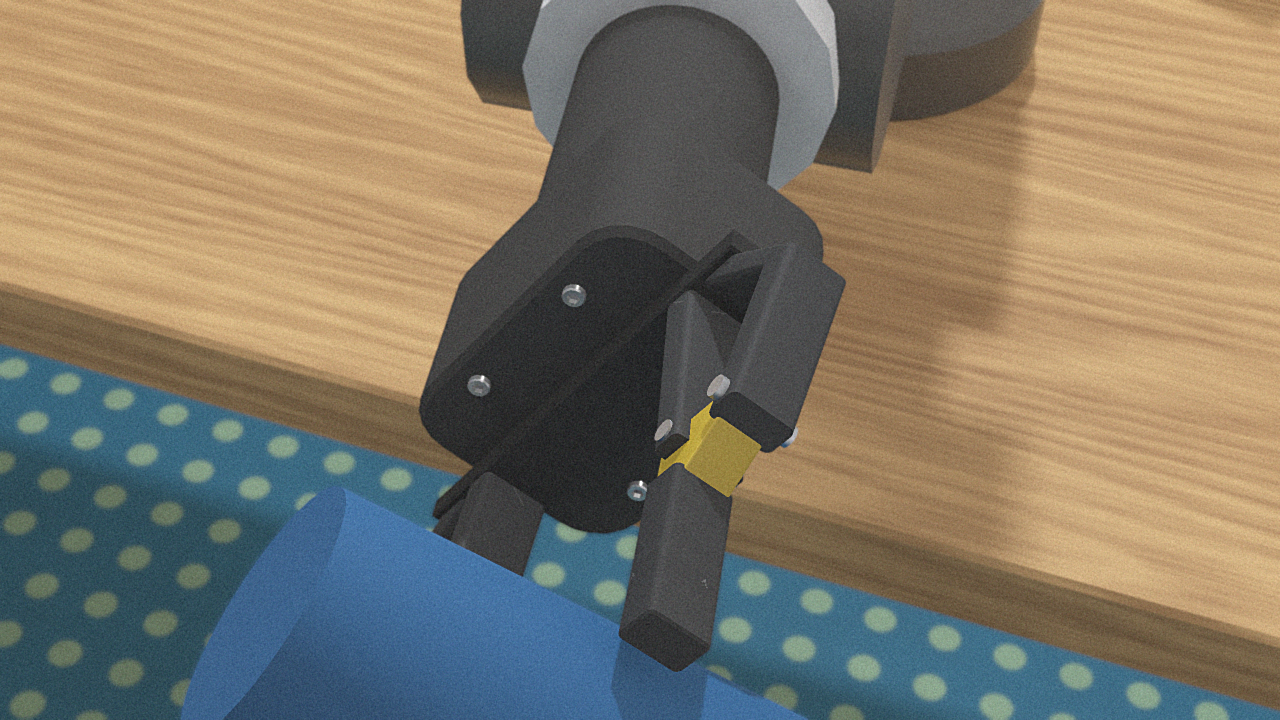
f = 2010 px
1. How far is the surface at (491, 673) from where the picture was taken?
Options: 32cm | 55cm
32cm
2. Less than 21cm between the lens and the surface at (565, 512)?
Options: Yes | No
No
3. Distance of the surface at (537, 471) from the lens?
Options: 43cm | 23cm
43cm
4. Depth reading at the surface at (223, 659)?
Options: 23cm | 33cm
33cm
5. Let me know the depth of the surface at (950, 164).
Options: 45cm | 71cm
71cm
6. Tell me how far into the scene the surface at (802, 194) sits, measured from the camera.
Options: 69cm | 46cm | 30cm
69cm
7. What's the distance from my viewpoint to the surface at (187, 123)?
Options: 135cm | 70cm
70cm
